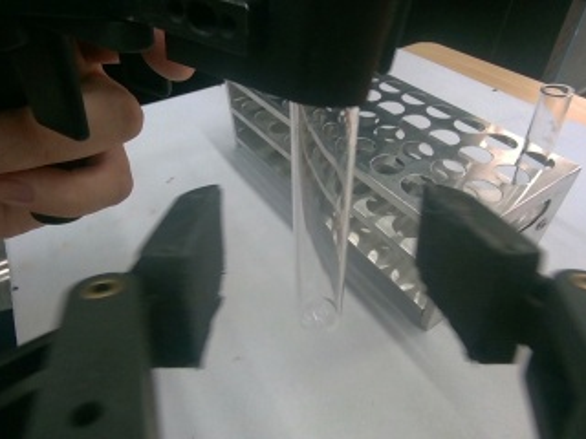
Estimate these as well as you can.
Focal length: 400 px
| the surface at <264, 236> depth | 288 millimetres |
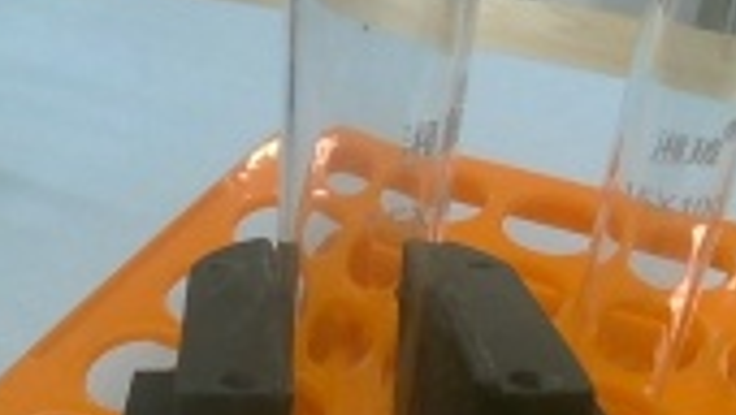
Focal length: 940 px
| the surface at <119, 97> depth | 326 millimetres |
